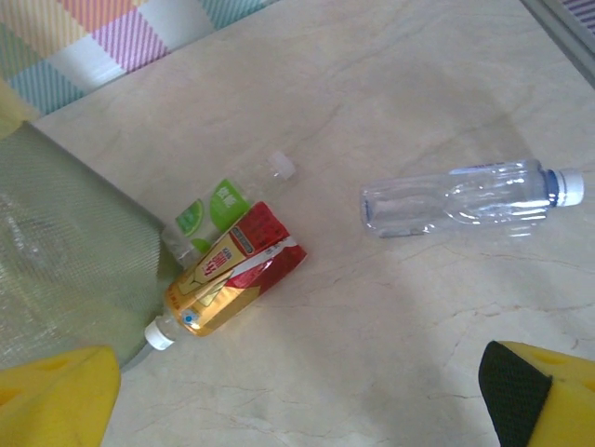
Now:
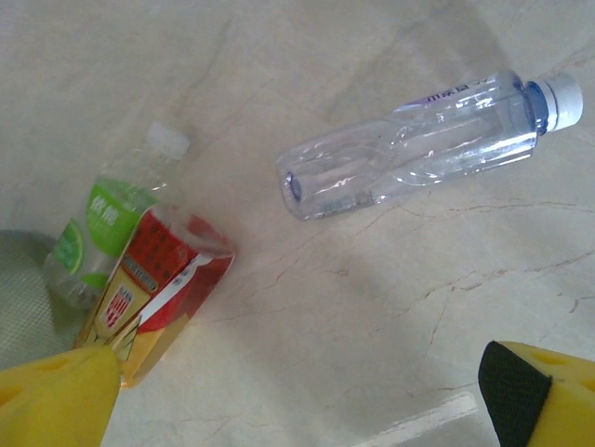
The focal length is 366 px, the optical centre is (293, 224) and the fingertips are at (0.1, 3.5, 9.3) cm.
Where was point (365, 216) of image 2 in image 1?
[414, 247]
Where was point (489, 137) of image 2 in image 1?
[515, 199]
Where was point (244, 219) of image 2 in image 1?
[319, 234]
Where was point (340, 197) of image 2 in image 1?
[401, 224]
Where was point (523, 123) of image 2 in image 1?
[541, 195]
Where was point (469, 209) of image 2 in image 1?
[496, 255]
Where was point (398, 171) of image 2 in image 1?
[447, 211]
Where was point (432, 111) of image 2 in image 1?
[478, 175]
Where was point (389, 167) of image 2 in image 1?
[441, 206]
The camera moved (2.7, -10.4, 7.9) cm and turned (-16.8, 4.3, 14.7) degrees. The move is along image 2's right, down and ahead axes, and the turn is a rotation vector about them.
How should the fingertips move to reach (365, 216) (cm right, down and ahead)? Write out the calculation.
In image 1: (414, 247)
Lens distortion: small
Without the rotation = (414, 247) rotated by (16.8, -4.3, -14.7) degrees = (376, 111)
Parallax in y = 111 − 216 = -105 px
Pixels from centre = 111 − 224 = -113 px
Depth = (focal length × move down − pixels from centre × move ahead) ÷ parallax = (366 × (-10.4) − (-113) × 7.9) ÷ (-105) = (-3806.4 − (-892.7)) ÷ (-105) = -2913.7 ÷ (-105) = 27.7 cm
Right of the camera = (x − centre x) × depth ÷ focal length = (365 − 293) × 27.7 ÷ 366 = 5.4 cm
Down from the camera = (y − centre y) × depth ÷ focal length = (216 − 224) × 27.7 ÷ 366 = -0.6 cm
From the fingertips = (right, down, depth) − fingertips = (5.4, -0.6, 27.7) − (0.1, 3.5, 9.3) = (5.3, -4.1, 18.4) cm
Between the fingers? no
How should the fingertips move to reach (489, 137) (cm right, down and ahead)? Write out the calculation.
In image 1: (515, 199)
Lens distortion: small
Without the rotation = (515, 199) rotated by (16.8, -4.3, -14.7) degrees = (468, 34)
Parallax in y = 34 − 137 = -103 px
Pixels from centre = 34 − 224 = -190 px
Depth = (focal length × move down − pixels from centre × move ahead) ÷ parallax = (366 × (-10.4) − (-190) × 7.9) ÷ (-103) = (-3806.4 − (-1501)) ÷ (-103) = -2305.4 ÷ (-103) = 22.4 cm
Right of the camera = (x − centre x) × depth ÷ focal length = (489 − 293) × 22.4 ÷ 366 = 12.0 cm
Down from the camera = (y − centre y) × depth ÷ focal length = (137 − 224) × 22.4 ÷ 366 = -5.3 cm
From the fingertips = (right, down, depth) − fingertips = (12.0, -5.3, 22.4) − (0.1, 3.5, 9.3) = (11.9, -8.8, 13.1) cm
Between the fingers? no
